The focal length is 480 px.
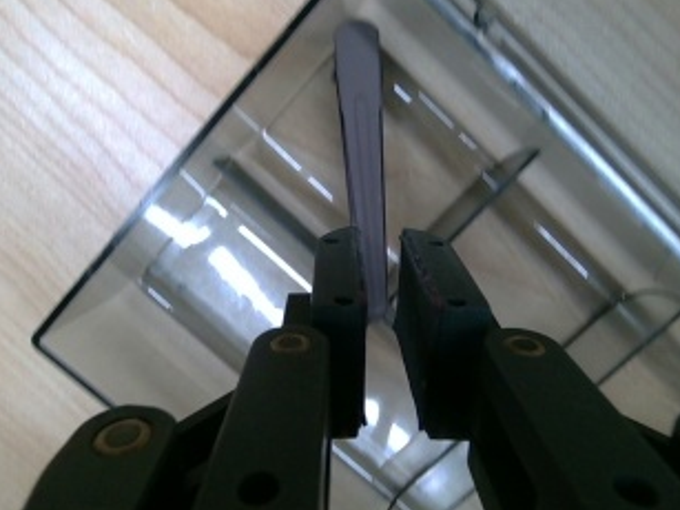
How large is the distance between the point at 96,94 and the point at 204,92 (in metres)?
0.035

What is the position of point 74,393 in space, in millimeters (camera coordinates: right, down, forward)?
(-95, 50, 172)

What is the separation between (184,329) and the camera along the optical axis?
16.4cm

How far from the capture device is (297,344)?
0.236 feet

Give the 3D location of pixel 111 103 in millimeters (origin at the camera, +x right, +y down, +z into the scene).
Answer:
(-71, -47, 150)

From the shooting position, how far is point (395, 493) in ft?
0.572

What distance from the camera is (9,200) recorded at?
0.518 feet

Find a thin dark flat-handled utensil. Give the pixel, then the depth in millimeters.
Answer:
(359, 154), 127 millimeters

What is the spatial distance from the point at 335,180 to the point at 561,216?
70mm

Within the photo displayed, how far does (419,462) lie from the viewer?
0.559 feet

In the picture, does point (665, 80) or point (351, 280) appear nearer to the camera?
point (351, 280)

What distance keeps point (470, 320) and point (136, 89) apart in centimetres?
12.7

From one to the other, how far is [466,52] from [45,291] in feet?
0.515

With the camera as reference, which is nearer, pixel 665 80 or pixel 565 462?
pixel 565 462

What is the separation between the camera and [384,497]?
0.175 m

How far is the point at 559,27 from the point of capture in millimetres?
137

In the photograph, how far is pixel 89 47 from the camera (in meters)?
0.147

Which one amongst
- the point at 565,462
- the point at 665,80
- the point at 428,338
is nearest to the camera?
the point at 565,462
